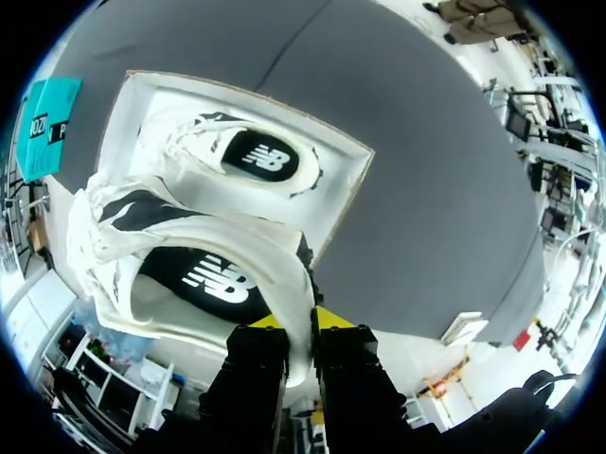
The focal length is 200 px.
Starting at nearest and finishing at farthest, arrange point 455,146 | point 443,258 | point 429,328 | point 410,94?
point 410,94
point 455,146
point 443,258
point 429,328

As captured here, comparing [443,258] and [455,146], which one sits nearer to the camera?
[455,146]

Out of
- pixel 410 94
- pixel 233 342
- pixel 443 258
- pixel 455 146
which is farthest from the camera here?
pixel 443 258

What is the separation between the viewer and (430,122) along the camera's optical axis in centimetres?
28.3

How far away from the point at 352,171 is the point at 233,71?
25.6 centimetres

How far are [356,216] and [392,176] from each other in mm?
98

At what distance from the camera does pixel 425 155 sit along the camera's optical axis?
30.7cm

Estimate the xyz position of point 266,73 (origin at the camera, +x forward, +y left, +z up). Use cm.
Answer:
(23.9, 5.9, 25.2)

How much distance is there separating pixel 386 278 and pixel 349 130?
30.3 cm

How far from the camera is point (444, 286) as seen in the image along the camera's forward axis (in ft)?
1.418

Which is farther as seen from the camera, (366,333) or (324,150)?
(324,150)

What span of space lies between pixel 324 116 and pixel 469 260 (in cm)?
52.1

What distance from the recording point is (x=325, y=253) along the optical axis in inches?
14.10

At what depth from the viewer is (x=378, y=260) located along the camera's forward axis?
0.376 meters

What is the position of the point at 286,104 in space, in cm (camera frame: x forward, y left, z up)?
(26.3, 2.6, 19.8)

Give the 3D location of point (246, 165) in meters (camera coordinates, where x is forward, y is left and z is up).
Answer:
(0.254, 0.077, 0.090)

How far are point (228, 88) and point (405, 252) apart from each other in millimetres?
412

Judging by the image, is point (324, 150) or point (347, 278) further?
point (347, 278)

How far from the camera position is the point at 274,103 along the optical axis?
0.175 m

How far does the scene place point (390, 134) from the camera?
29.1cm

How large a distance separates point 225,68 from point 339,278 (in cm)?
43.9

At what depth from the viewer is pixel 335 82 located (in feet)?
0.832

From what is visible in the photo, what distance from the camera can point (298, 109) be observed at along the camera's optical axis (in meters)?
0.267
